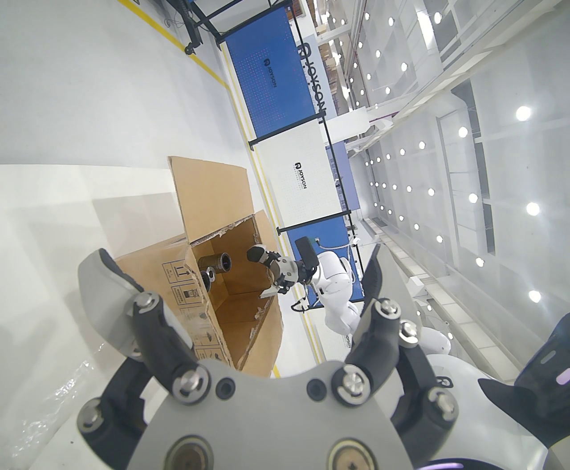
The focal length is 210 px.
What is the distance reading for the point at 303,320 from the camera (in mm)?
3794

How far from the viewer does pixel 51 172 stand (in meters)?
0.286

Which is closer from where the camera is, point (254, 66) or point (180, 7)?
point (180, 7)

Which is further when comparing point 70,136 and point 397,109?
point 397,109

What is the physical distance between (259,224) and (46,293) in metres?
0.450

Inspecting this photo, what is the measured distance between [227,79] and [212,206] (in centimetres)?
347.1

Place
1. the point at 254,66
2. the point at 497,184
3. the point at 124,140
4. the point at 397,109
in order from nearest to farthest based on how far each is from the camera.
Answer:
the point at 124,140
the point at 254,66
the point at 497,184
the point at 397,109

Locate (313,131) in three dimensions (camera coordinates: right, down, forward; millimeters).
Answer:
(571, -1488, 2925)

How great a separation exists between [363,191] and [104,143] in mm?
7246

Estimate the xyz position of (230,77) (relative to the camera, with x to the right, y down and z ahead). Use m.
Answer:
(-0.617, -2.365, 3.042)

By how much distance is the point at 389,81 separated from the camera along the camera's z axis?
17.873 ft

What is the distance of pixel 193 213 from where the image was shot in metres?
0.313

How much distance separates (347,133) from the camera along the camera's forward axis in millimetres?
4895

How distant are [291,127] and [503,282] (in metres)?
5.274

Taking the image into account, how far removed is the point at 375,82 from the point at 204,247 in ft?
25.718

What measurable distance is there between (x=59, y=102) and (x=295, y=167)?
8.656 ft

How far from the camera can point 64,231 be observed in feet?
0.956

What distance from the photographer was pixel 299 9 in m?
2.966

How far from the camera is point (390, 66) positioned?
17.073 ft

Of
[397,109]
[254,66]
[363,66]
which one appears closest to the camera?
[254,66]

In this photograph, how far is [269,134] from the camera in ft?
10.190

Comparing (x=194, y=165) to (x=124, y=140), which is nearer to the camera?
(x=194, y=165)

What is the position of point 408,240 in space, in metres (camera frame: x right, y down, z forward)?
(4.409, 0.040, 6.827)
